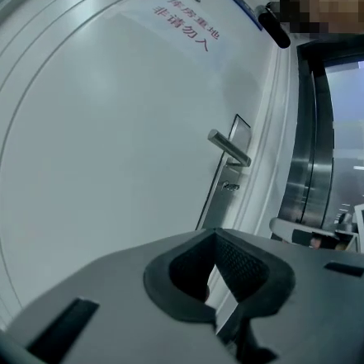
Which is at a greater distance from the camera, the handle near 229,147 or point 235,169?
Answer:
Point 235,169.
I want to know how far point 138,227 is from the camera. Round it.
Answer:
24 cm.
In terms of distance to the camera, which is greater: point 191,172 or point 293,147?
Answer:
Point 293,147.
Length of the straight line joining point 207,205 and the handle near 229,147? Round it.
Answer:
14 cm.
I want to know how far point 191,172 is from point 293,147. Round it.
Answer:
52 cm.
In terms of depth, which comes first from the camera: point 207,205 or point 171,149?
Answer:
Point 171,149.
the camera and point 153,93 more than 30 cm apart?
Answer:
No.
